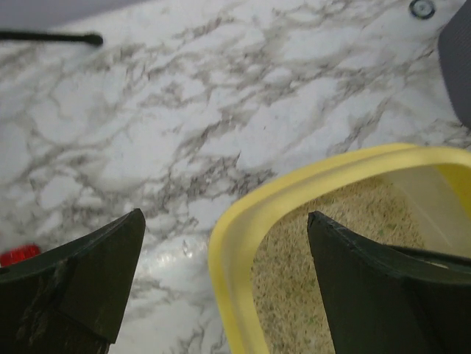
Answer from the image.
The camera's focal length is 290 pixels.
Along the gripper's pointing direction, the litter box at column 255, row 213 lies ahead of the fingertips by 1.9 inches.
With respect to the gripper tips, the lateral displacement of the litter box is 0.8 inches right.
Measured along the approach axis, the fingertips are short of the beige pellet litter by 4.8 inches.
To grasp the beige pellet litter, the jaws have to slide right.
